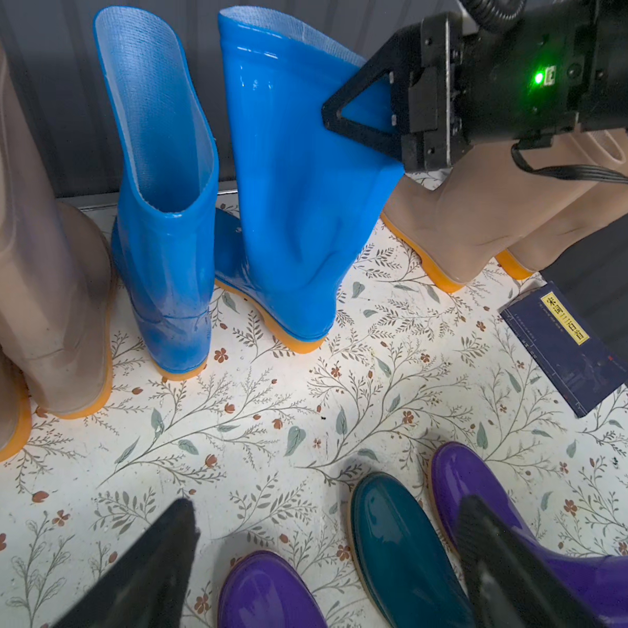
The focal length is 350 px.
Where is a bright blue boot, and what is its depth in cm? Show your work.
Pixel: (315, 181)
Opposite edges: (237, 179), (397, 181)
Apparent size = √((397 - 237)² + (181 - 179)²) = 160 px
Physical size ≈ 13.0 cm
Depth = focal length · physical size / apparent size = 350 · 13.0 / 160 = 28.4 cm
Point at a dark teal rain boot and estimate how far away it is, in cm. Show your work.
Pixel: (409, 581)
Opposite edges: (361, 579), (440, 542)
Apparent size = √((440 - 361)² + (579 - 542)²) = 87 px
Physical size ≈ 8.2 cm
Depth = focal length · physical size / apparent size = 350 · 8.2 / 87 = 33.0 cm
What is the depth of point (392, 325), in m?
0.508
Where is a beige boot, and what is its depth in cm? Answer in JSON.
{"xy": [25, 251], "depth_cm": 16.0}
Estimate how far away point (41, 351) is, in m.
0.218
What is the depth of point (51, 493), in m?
0.311
